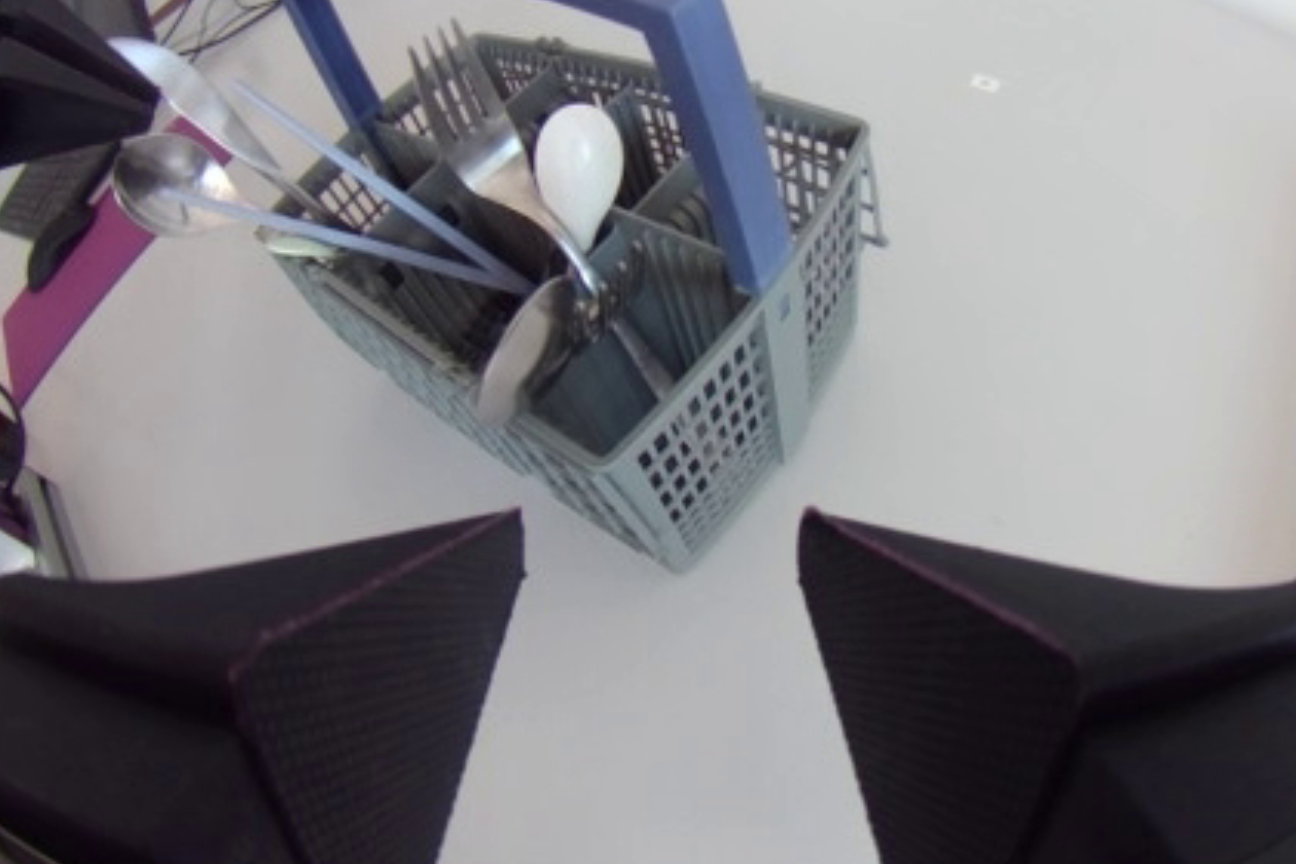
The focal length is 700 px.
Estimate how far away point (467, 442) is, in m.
0.33
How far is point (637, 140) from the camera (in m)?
0.29
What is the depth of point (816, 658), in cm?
24.2
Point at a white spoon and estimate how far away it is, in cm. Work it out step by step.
Position in the image: (584, 149)
Opposite edges: (578, 103), (578, 248)
Span in the image = 248 − 103 = 145 px
True span ≈ 4.7 cm
Depth = focal length × true span ÷ span in the image = 700 × 4.7 ÷ 145 = 22.7 cm
